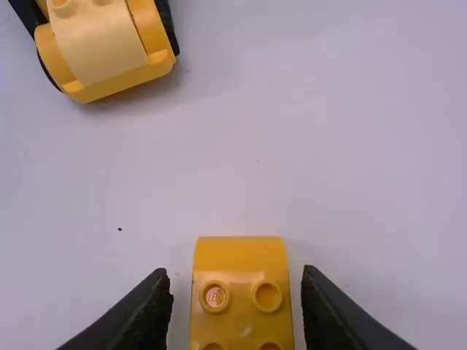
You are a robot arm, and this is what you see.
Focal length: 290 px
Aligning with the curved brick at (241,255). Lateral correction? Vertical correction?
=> 1 millimeter to the right; 10 millimeters up
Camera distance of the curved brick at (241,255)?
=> 92 millimeters
